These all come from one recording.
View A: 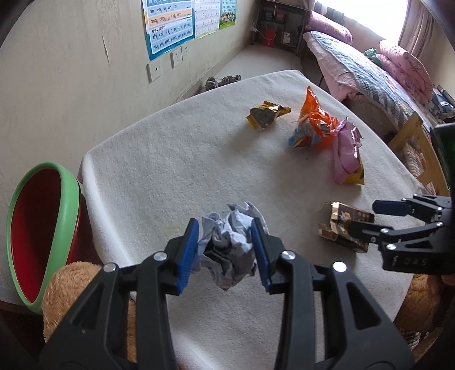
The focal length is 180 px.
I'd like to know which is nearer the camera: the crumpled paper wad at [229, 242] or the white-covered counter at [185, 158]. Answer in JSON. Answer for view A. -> {"estimate": "crumpled paper wad"}
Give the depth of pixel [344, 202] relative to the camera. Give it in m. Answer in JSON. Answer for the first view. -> {"estimate_m": 0.207}
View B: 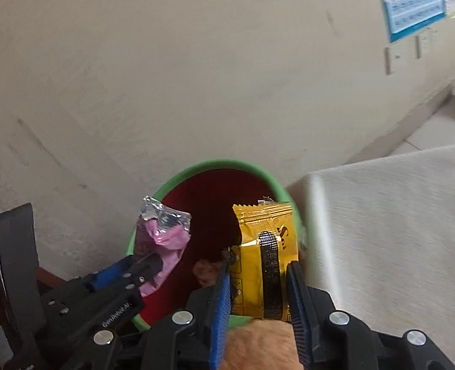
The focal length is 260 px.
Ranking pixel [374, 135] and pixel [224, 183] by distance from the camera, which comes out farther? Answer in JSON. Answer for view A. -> {"estimate": "pixel [374, 135]"}
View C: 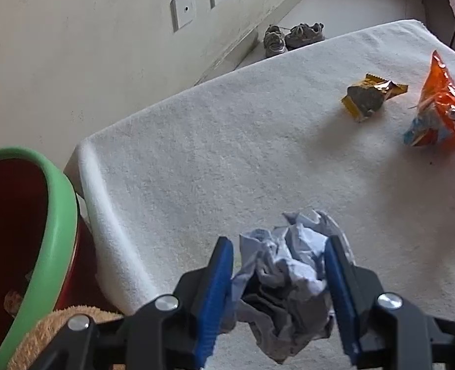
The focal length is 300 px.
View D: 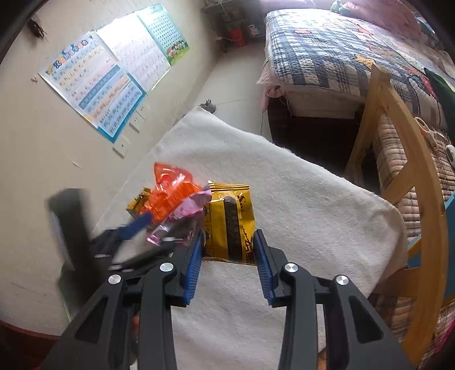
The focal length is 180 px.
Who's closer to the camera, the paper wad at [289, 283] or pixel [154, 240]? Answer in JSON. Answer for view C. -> {"estimate": "paper wad at [289, 283]"}
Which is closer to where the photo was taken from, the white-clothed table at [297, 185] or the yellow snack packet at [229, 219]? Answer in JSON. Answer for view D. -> {"estimate": "yellow snack packet"}
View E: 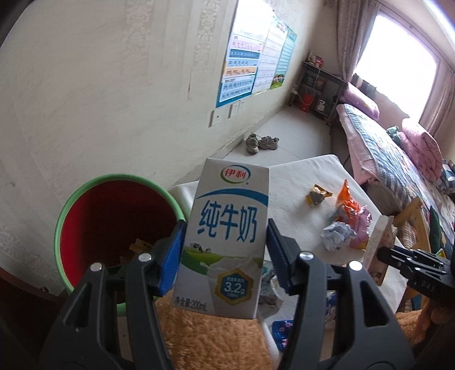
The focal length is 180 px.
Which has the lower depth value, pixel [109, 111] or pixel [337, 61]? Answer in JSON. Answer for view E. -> {"estimate": "pixel [109, 111]"}
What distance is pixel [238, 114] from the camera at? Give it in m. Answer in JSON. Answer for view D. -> {"estimate_m": 1.065}
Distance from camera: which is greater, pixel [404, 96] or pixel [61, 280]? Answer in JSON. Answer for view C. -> {"estimate": "pixel [404, 96]"}
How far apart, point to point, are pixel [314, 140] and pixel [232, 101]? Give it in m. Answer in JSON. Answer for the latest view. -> {"estimate_m": 1.208}
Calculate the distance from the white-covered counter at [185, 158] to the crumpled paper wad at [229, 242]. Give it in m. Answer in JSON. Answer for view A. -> {"estimate_m": 0.150}
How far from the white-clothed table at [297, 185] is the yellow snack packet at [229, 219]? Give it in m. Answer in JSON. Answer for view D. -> {"estimate_m": 0.172}
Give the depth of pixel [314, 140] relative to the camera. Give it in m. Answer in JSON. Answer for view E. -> {"estimate_m": 1.665}
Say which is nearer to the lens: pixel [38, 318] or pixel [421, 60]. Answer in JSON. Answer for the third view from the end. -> {"estimate": "pixel [38, 318]"}
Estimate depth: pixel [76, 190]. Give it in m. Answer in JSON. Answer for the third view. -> {"estimate_m": 0.269}
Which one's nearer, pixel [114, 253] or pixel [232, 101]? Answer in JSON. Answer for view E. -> {"estimate": "pixel [114, 253]"}
